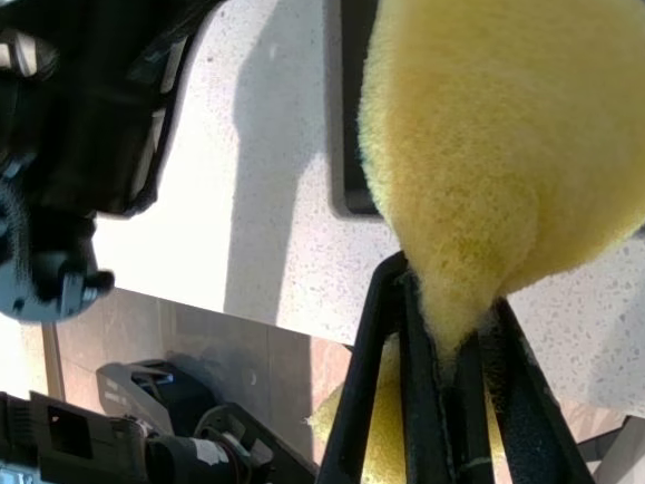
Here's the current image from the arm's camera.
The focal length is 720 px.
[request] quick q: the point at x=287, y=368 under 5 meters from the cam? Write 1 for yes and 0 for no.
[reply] 1
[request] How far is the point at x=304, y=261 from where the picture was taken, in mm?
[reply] 600 millimeters
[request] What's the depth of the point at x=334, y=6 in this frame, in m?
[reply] 0.557 meters
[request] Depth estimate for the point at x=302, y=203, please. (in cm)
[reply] 59.8 centimeters
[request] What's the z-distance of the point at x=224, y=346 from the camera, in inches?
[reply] 93.2 inches
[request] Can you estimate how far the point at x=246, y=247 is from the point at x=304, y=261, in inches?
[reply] 3.5 inches
